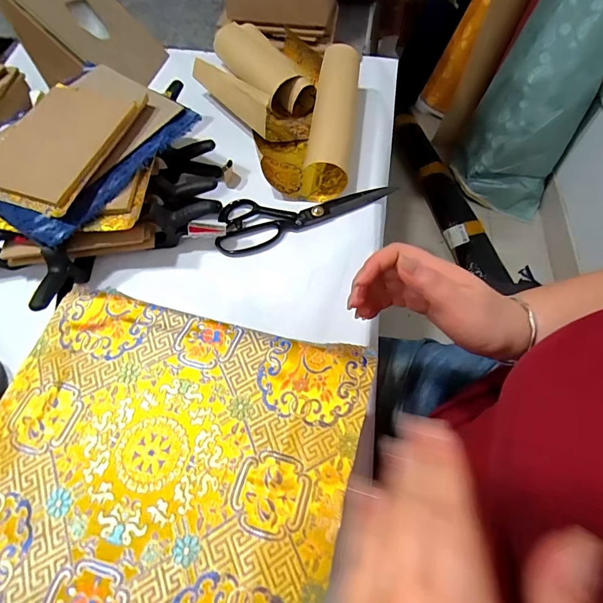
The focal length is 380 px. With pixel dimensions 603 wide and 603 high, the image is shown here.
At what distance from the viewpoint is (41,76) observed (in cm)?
60.5

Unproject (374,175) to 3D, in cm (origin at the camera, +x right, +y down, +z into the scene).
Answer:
(13.9, -24.1, 72.3)

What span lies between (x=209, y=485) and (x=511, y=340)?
248 millimetres

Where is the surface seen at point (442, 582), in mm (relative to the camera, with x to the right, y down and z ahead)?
(54, 109, 147)

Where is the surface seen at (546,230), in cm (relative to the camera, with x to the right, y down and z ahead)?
(90.8, -26.4, 140.3)

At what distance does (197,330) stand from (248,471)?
0.099 m

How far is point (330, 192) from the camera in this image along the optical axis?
1.675ft

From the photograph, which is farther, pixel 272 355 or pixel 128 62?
pixel 128 62

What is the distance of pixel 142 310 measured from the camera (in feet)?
0.894

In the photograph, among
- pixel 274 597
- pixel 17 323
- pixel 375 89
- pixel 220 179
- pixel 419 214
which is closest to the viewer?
pixel 274 597

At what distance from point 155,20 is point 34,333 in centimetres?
72.0

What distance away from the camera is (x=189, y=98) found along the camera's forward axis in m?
0.716

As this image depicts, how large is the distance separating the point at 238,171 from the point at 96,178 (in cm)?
19.1

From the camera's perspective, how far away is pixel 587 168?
49.34 inches

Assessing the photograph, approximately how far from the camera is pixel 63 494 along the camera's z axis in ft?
0.702

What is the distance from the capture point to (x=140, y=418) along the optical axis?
23.3cm

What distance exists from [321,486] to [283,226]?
335mm

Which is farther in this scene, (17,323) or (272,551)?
(17,323)

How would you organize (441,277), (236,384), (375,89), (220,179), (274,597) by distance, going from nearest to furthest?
(274,597) < (236,384) < (441,277) < (220,179) < (375,89)

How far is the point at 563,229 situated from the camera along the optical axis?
54.74 inches

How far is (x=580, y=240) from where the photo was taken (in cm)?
139.0

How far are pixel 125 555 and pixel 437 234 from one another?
4.395 ft
